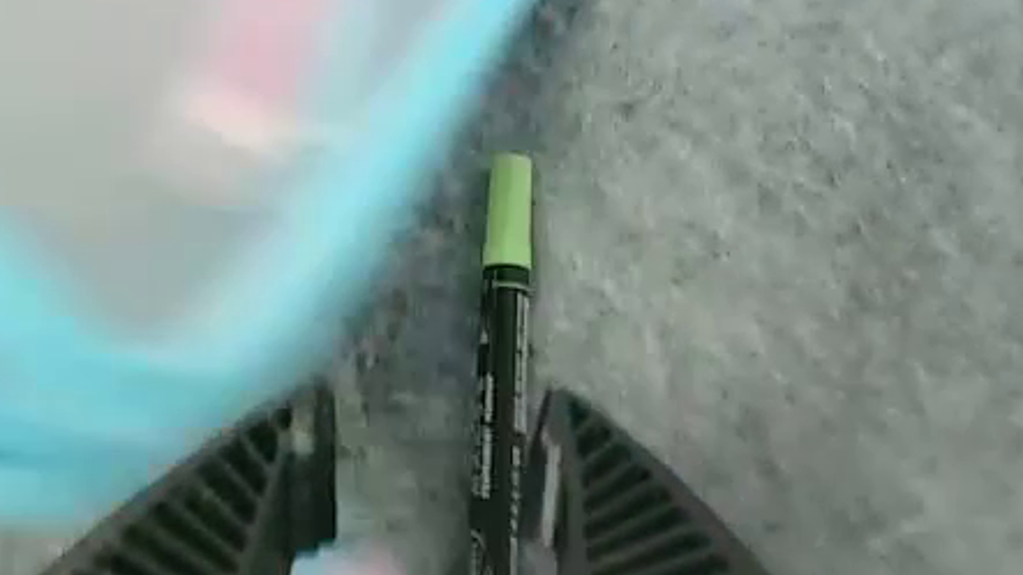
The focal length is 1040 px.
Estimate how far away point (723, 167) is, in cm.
24.7
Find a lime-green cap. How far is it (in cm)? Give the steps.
Pixel: (511, 178)
Endpoints: (506, 264), (509, 155)
Apparent size = sqrt((509 - 506)^2 + (264 - 155)^2) = 109 px
Real size ≈ 2.5 cm
Distance from the camera = focal length * real size / apparent size = 1040 * 2.5 / 109 = 23.9 cm
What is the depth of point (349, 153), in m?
0.23
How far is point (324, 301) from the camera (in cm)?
21.7
